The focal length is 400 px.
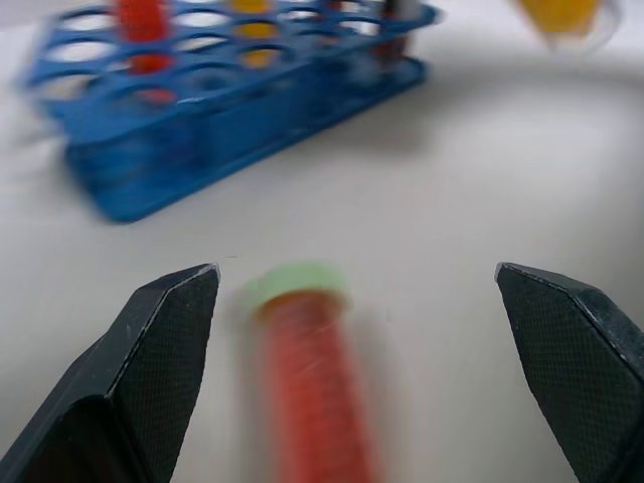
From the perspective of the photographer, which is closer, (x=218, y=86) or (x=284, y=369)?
(x=284, y=369)

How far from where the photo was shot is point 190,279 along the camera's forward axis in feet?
0.275

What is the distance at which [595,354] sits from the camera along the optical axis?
6.5 centimetres

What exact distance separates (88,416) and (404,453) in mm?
96

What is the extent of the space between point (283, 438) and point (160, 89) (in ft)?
0.513

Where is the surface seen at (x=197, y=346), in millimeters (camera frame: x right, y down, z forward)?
(-26, 22, 85)

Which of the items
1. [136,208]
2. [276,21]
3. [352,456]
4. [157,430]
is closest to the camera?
[157,430]

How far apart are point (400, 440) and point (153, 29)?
0.730ft

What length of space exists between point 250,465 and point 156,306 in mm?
71

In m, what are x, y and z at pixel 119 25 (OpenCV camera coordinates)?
(-0.104, -0.112, 0.202)

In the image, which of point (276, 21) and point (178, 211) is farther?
point (276, 21)

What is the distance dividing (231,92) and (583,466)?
6.98 inches

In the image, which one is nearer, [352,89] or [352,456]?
[352,456]

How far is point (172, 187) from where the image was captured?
0.193 metres

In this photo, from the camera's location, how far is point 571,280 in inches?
3.16

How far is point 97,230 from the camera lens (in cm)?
17.9

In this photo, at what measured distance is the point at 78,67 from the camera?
18.6 centimetres

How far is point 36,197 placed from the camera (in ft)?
0.627

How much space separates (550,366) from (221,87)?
17.2 cm

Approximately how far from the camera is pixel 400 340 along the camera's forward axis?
0.146 m

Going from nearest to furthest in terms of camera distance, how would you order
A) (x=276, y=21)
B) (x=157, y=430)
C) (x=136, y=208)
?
(x=157, y=430)
(x=136, y=208)
(x=276, y=21)

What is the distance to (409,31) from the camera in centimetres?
24.1

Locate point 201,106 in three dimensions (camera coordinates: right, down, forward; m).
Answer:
(-0.053, -0.061, 0.175)
